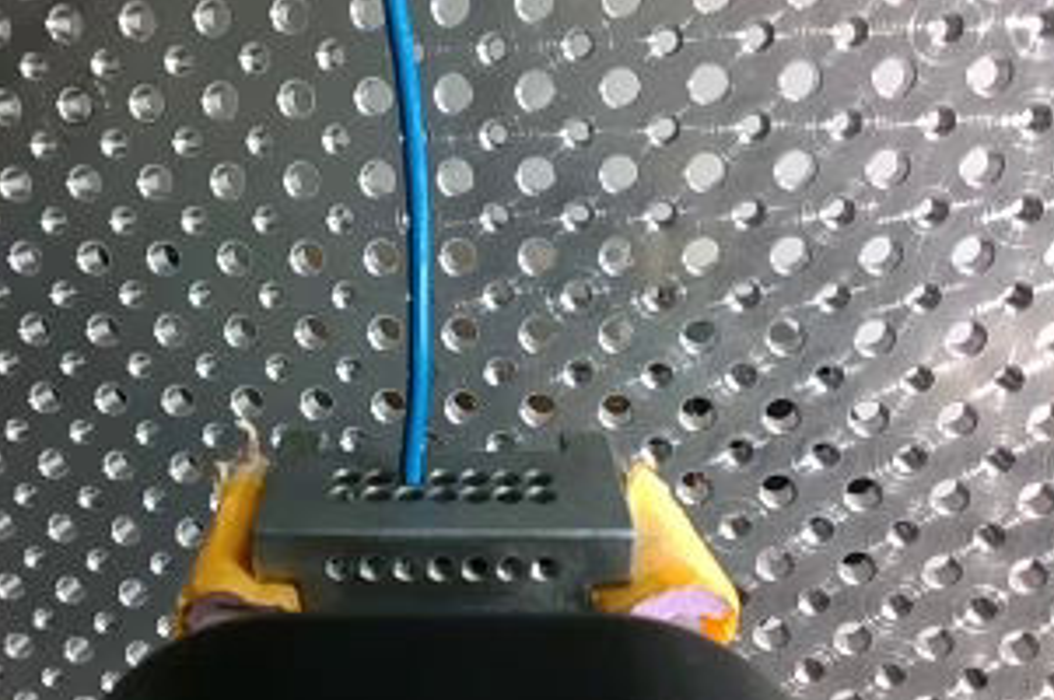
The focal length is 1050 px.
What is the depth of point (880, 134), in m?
0.242
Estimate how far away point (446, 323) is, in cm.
27.3
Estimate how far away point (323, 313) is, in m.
0.278
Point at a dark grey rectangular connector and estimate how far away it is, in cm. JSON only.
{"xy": [495, 540], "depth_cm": 11.0}
